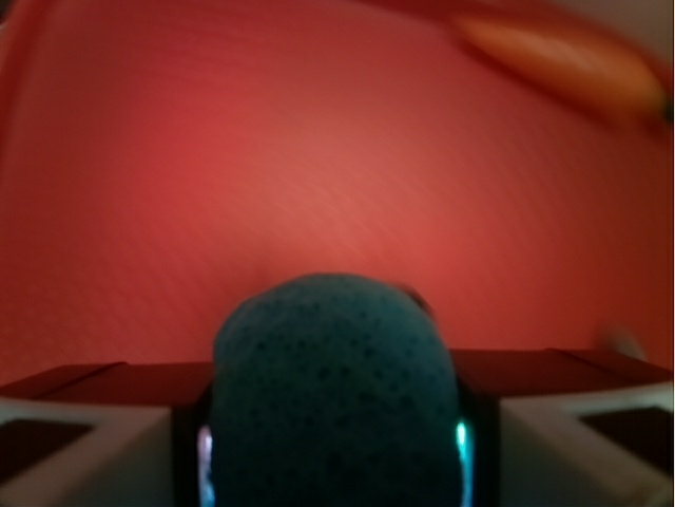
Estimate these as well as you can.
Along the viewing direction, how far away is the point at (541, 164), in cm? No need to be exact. 18 centimeters
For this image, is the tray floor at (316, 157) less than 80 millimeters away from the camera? no
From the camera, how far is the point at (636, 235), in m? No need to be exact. 0.19 meters
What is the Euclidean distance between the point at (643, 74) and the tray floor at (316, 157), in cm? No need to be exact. 19 centimeters
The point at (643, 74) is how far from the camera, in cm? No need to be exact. 17 centimeters
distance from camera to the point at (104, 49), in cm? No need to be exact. 17 centimeters
